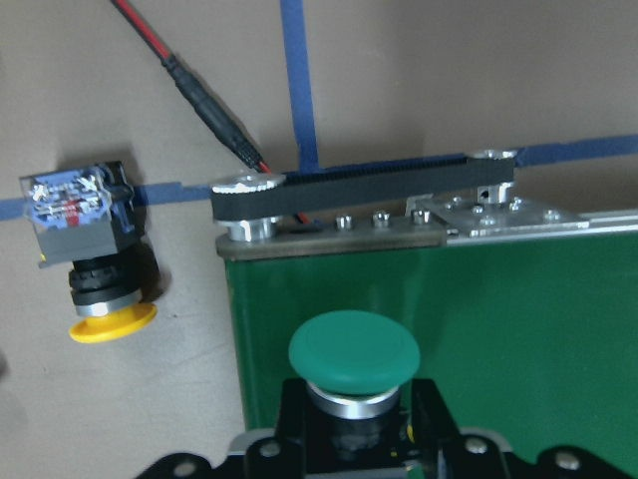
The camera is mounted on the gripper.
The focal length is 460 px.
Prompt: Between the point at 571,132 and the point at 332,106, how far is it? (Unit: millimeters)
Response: Approx. 121 millimeters.

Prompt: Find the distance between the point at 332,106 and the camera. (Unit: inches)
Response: Approx. 8.6 inches.

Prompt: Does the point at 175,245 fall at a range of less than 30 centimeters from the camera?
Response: Yes.

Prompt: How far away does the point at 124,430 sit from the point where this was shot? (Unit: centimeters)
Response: Approx. 26.0 centimeters.

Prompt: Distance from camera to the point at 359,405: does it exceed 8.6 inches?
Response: No.

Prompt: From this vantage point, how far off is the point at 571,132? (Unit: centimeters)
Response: Approx. 23.0 centimeters.

